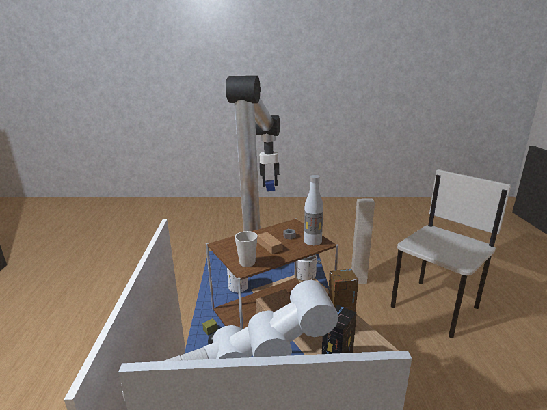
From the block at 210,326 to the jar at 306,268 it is 45 centimeters.
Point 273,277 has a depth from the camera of 154 centimeters.
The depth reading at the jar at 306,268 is 148 centimeters.
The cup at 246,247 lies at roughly 108 centimeters from the camera.
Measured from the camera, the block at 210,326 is 123 centimeters away.
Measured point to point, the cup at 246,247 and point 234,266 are 8 centimeters apart.
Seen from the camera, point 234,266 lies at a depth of 112 centimeters.
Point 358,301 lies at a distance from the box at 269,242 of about 152 centimeters.
